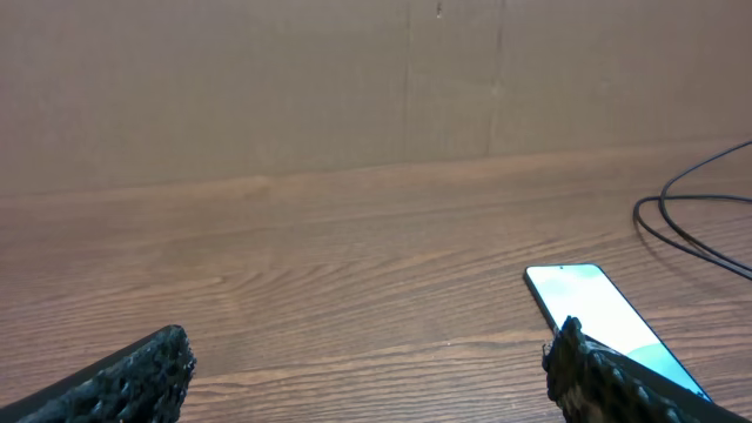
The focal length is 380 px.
Operator: from the fingertips, is the phone under 0.2 m away
A: No
B: Yes
Robot: A: No
